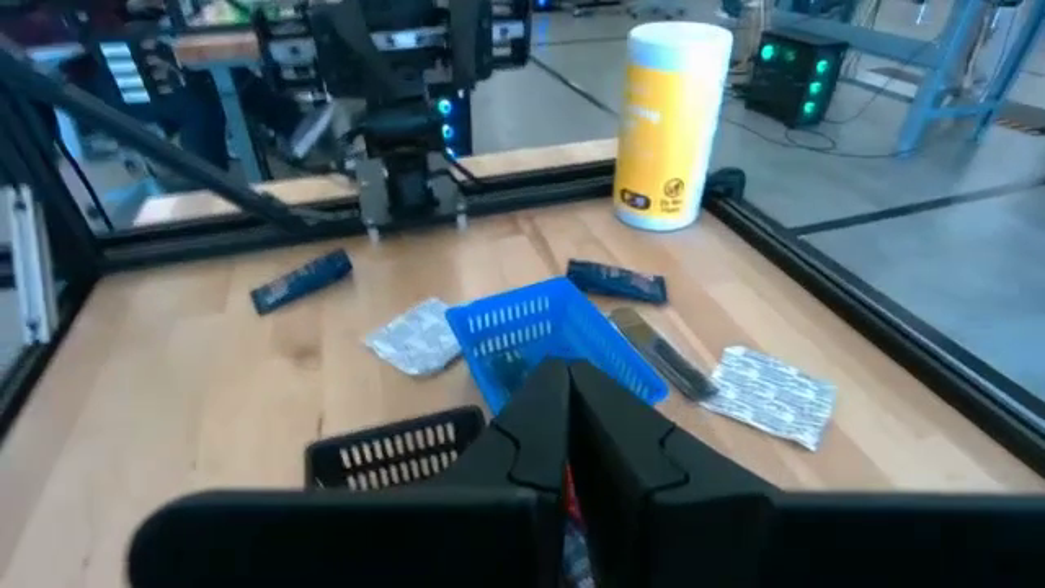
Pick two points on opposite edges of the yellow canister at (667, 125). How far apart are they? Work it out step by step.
Actual size ≈ 10.3 cm
Endpoints: (622, 121), (716, 130)
Apparent size = √((716 − 622)² + (130 − 121)²) = 94 px
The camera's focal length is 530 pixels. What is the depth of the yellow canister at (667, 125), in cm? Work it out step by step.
Depth = focal length × actual size / apparent size = 530 × 10.3 / 94 = 58.1 cm
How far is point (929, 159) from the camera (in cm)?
288.3
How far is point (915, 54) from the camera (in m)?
2.730
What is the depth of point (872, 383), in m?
0.437
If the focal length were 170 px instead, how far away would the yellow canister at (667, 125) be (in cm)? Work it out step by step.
Depth = focal length × actual size / apparent size = 170 × 10.3 / 94 = 18.6 cm
